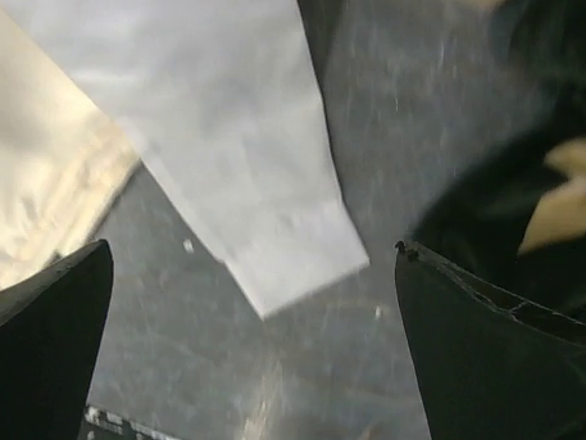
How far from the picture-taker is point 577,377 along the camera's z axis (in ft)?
0.23

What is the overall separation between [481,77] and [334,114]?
11.7 cm

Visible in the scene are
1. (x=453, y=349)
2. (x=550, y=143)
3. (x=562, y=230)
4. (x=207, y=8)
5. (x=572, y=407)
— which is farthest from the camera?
(x=550, y=143)

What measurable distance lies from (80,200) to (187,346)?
14.2cm

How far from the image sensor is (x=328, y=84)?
0.39 meters

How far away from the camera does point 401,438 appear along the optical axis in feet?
1.34

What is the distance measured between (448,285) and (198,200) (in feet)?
0.96

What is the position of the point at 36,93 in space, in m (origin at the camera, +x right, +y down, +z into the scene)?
(-0.198, -0.098, 0.369)

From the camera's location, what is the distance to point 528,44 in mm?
332

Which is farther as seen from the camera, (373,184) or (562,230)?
(373,184)

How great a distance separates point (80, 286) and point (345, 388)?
0.32 metres

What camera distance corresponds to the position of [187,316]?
395 millimetres

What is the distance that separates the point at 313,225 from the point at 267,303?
71 millimetres

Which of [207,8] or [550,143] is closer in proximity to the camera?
[207,8]

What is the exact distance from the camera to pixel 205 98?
0.35 meters

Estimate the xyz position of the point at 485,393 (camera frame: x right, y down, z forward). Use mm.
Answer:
(36, 32, 96)

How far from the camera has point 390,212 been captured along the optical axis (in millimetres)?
396

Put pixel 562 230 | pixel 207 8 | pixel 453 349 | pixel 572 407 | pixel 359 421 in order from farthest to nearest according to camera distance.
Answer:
pixel 359 421, pixel 562 230, pixel 207 8, pixel 453 349, pixel 572 407

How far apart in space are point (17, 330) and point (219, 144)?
0.993 ft

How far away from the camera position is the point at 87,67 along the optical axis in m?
0.31

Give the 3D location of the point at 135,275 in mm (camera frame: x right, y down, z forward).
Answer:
(-125, 44, 391)

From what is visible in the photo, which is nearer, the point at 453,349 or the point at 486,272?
the point at 453,349

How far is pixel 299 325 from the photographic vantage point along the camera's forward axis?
1.309 ft
